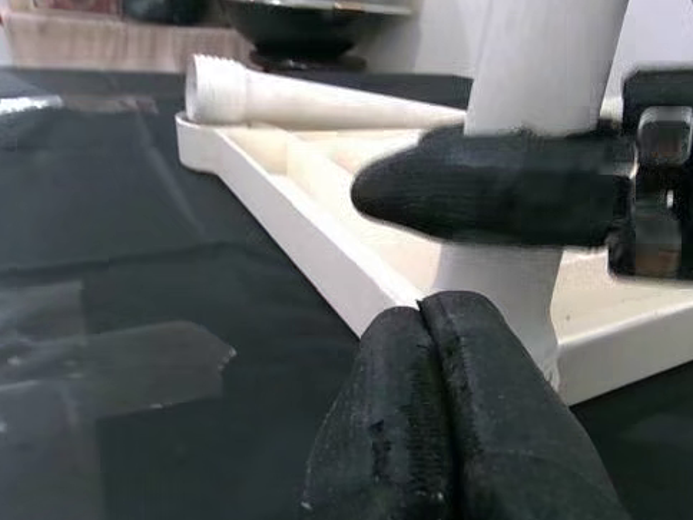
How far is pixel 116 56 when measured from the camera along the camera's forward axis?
1.32m

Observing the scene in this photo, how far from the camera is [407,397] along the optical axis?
0.217ft

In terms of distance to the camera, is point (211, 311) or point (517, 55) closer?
point (517, 55)

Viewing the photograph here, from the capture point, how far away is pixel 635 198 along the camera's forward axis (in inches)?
5.25

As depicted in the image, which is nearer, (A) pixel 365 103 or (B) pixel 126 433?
(B) pixel 126 433

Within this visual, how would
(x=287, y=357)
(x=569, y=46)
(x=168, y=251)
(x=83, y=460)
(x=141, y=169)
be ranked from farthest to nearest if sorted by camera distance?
1. (x=141, y=169)
2. (x=168, y=251)
3. (x=287, y=357)
4. (x=83, y=460)
5. (x=569, y=46)

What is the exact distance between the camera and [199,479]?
18.6 cm

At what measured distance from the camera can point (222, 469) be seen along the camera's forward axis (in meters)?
0.19

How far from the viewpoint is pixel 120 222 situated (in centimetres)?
35.4

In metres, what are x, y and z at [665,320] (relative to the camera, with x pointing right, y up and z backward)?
(0.139, -0.026, -0.242)

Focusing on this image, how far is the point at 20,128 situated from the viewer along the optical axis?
1.637 ft

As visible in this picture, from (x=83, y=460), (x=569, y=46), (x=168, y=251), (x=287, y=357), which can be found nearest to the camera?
(x=569, y=46)

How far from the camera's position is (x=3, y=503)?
0.571ft

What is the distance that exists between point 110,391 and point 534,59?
18.3 centimetres

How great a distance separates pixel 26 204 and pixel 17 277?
0.10 m

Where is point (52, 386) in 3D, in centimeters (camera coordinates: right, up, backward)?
(-10.8, -4.6, -22.0)

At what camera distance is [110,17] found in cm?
130.0

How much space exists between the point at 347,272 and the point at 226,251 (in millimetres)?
97

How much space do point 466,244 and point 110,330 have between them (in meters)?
0.17

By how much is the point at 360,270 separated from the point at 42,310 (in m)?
0.14

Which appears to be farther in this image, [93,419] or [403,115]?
[403,115]

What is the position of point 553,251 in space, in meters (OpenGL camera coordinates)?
(0.060, 0.003, -0.164)

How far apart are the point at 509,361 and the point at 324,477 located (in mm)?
26
